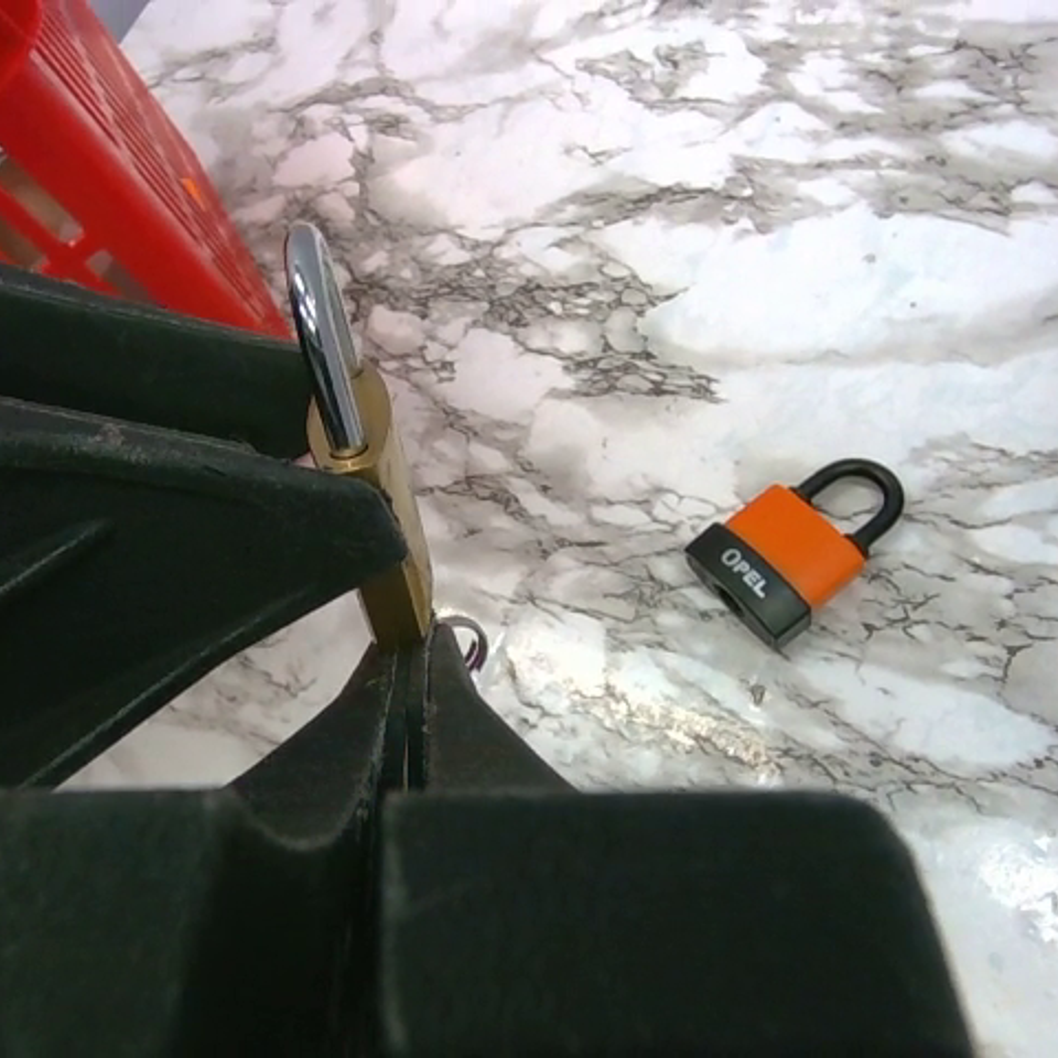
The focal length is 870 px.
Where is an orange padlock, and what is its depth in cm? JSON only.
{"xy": [779, 560], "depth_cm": 28.9}
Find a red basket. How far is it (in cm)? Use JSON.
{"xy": [23, 78], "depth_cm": 22.0}
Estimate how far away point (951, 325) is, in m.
0.318
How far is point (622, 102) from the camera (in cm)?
42.4
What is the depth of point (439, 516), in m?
0.378
